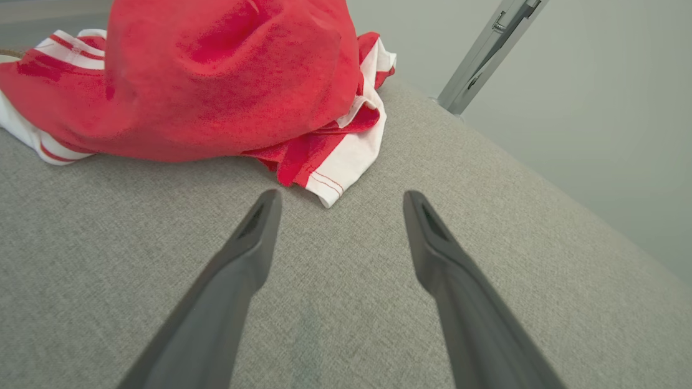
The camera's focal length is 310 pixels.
Q1. What's the distance to the garment seen at (x=213, y=68) from the camera position, in centimetres? Round it.
A1. about 13 centimeters

Q2. Is the spot at pixel (x=437, y=66) more in the foreground than the spot at pixel (x=279, y=258)? Yes or no?
A2. no

Q3. Is it more than 50 centimeters from the camera to the spot at pixel (x=368, y=155)? Yes or no?
A3. no

Q4. Length of the straight line joining the spot at pixel (x=322, y=235) and the garment seen at (x=213, y=68), in centimetres? Round it.
A4. about 10 centimeters

Q5. Seen from the camera, which is farther off, the spot at pixel (x=322, y=235) or the spot at pixel (x=278, y=333)?
A5. the spot at pixel (x=322, y=235)

Q6. How far is the spot at pixel (x=103, y=255) from me, looking through this camera, in centimetres? Round it.
A6. about 14 centimeters

